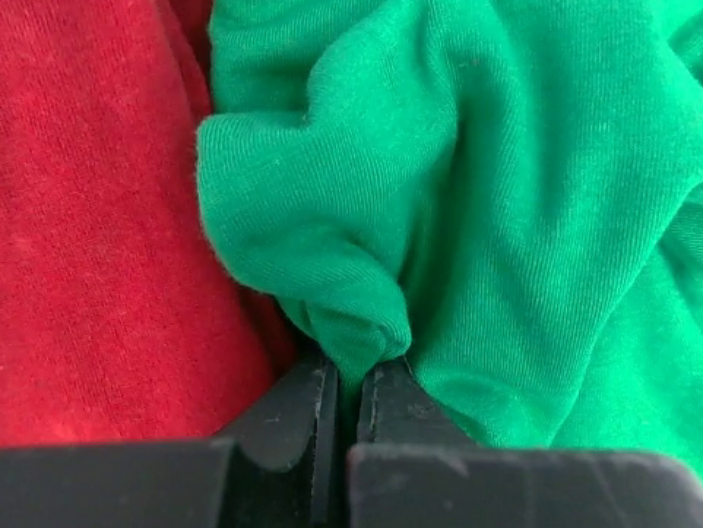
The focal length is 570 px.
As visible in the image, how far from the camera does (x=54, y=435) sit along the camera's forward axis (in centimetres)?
11.4

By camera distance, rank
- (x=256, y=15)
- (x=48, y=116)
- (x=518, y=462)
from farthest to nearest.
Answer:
(x=256, y=15), (x=48, y=116), (x=518, y=462)

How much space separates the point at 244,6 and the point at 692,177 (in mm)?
95

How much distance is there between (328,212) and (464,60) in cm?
4.3

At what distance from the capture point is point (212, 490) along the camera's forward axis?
0.119 ft

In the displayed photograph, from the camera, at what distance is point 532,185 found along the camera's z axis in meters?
0.114

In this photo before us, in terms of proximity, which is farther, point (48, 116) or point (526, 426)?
point (526, 426)

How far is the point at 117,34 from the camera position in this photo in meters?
0.099

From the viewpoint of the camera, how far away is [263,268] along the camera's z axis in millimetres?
107

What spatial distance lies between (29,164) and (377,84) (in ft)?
0.208

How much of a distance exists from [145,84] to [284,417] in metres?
0.062

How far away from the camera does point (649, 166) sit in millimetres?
105

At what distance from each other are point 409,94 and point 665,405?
0.104 meters

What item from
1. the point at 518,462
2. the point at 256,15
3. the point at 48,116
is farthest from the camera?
the point at 256,15

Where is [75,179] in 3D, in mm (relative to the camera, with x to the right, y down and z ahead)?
(-48, -15, 103)

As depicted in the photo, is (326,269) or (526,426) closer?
(326,269)

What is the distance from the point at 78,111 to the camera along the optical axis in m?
0.100

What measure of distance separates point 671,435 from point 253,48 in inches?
5.53

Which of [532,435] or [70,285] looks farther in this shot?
[532,435]

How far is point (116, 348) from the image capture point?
0.108m

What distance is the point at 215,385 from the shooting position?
112 millimetres

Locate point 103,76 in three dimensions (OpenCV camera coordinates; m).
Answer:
(-0.042, -0.032, 0.099)

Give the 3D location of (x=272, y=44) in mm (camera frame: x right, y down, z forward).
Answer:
(-16, -45, 119)
